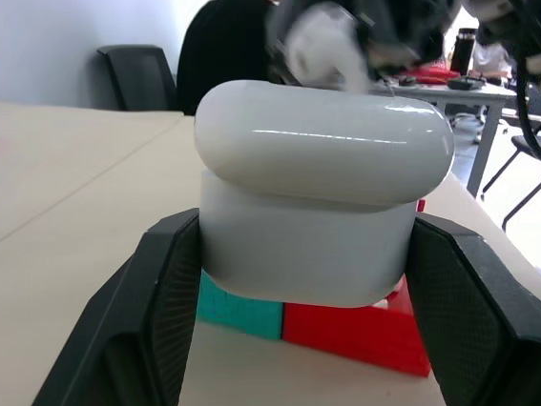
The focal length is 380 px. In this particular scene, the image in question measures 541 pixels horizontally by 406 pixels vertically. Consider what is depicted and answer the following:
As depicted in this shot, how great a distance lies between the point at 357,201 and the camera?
7.9 cm

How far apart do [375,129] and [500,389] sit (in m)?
0.050

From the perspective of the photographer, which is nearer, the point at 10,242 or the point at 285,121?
the point at 285,121

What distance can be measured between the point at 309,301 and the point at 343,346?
0.142 m

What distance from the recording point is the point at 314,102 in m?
0.076

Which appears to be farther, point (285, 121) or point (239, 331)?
point (239, 331)

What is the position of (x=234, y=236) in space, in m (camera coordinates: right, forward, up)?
(-0.008, 0.086, -0.008)

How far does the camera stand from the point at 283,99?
2.99 inches

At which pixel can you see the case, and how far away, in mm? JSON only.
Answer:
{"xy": [324, 197], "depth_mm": 78}

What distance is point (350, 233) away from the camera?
0.082 meters

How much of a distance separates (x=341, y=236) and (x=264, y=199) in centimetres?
1.9

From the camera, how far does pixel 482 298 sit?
61 millimetres

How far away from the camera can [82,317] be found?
0.206ft

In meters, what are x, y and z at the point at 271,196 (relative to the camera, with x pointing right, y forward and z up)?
(0.000, 0.082, 0.001)

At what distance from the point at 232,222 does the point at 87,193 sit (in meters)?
0.390

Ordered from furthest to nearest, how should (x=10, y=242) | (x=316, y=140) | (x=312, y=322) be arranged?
(x=10, y=242), (x=312, y=322), (x=316, y=140)

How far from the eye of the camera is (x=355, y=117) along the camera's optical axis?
74 mm

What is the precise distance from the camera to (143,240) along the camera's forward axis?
7.9 centimetres
